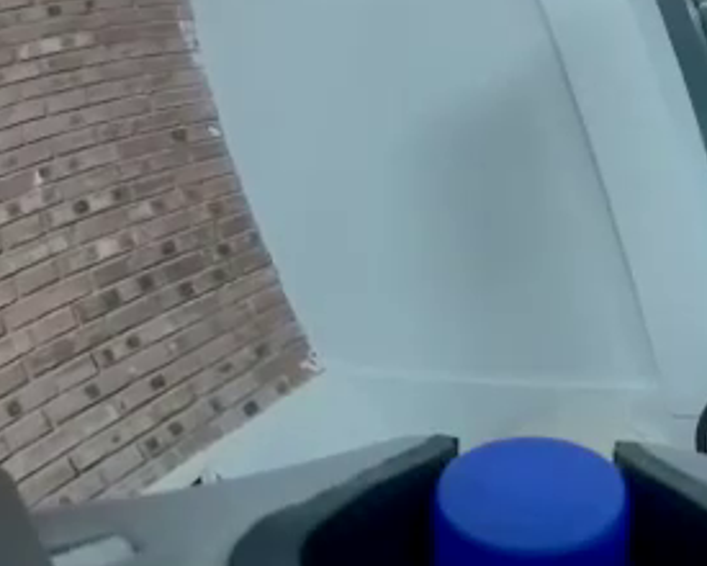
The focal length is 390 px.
Guess how far point (176, 335) is from the lens. Report lengths in millimetres.
1107 mm.

How far from the camera would you say point (636, 281) is? Report lengths in millimetres.
362 mm.

Say the depth of the blue cap near (530, 515). Report lengths in millimetres.
72 mm.

Along the viewing direction, how far away is point (577, 464)? Report lengths in millimetres.
79 mm.

